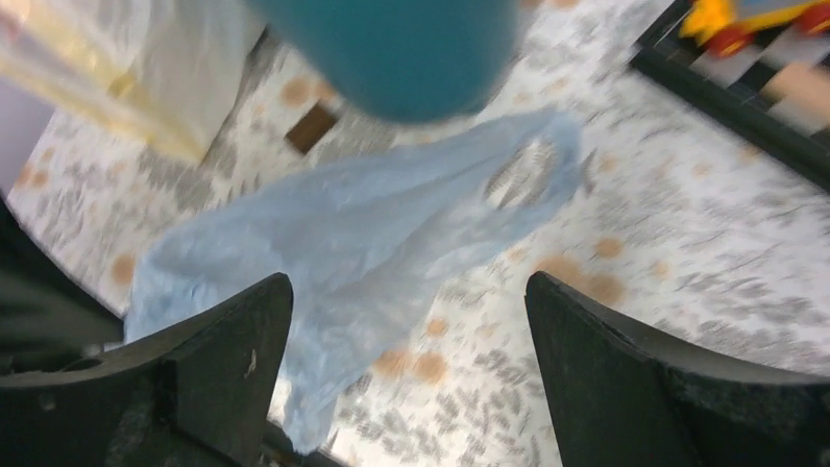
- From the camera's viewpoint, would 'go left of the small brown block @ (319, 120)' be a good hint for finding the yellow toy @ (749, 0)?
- No.
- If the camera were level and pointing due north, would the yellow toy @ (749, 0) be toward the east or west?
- East.
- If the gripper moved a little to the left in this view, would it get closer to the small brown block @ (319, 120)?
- Yes.
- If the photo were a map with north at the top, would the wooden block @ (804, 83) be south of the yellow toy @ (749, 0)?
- Yes.
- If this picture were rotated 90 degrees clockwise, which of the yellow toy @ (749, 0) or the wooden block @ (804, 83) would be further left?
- The wooden block.
